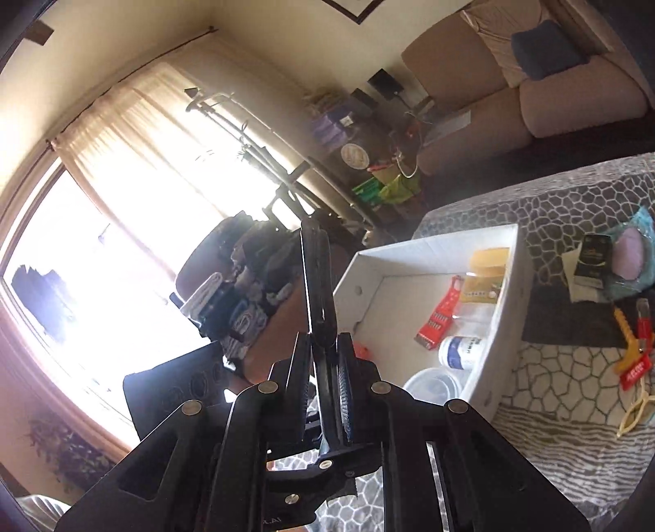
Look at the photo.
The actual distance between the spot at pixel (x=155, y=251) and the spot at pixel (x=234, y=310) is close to 0.86m.
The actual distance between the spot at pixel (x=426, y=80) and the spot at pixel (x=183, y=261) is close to 1.95m.
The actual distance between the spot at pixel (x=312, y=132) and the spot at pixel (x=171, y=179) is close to 1.17m.
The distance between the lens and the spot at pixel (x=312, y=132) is 1.86m.
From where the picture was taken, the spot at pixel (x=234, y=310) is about 1.04m away.
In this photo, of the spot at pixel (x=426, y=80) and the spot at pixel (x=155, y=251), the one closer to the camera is the spot at pixel (x=426, y=80).
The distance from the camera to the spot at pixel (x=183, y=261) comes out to 1.49m.
